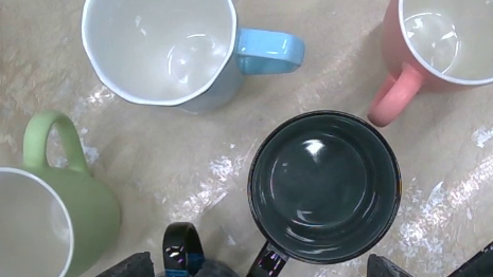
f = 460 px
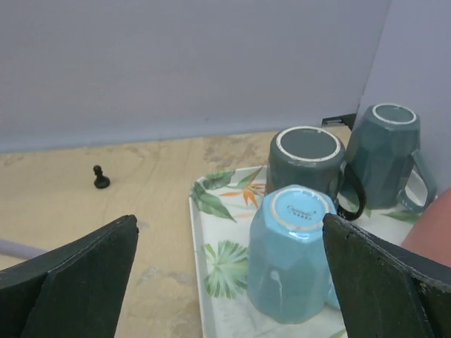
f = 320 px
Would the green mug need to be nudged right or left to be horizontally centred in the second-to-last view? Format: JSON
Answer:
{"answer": "right"}
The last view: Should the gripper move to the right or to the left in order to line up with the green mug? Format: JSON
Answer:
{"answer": "right"}
